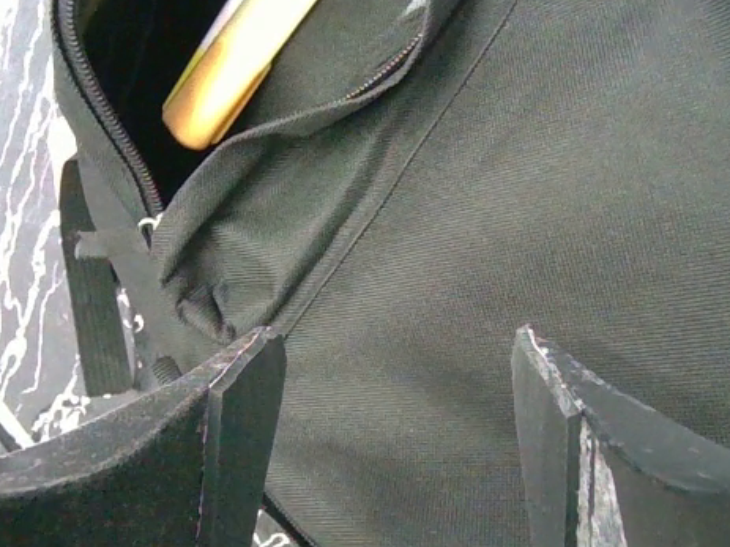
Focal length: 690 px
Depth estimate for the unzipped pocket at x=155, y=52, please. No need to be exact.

28 cm.

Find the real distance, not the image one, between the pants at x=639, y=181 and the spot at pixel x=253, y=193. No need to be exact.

I don't see any pants in this image.

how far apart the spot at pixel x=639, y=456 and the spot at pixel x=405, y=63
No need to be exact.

15 cm.

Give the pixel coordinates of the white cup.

I don't see a white cup.

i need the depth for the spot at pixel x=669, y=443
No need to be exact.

8 cm.

